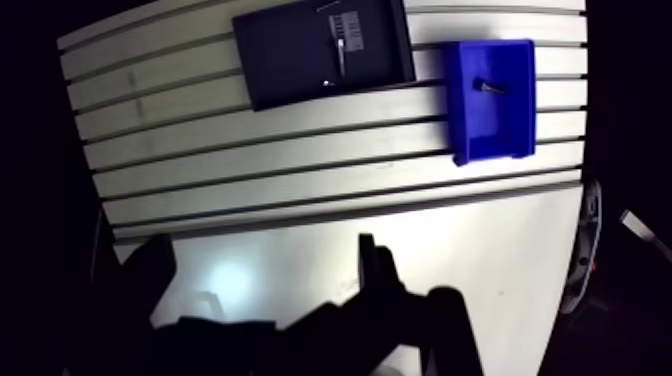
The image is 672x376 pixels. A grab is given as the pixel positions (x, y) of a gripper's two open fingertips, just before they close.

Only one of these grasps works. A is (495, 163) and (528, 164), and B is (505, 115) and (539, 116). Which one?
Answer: B

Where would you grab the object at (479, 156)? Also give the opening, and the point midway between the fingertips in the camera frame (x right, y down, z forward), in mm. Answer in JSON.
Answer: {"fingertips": [[443, 100], [469, 95]], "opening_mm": 36, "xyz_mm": [156, -126, 452]}

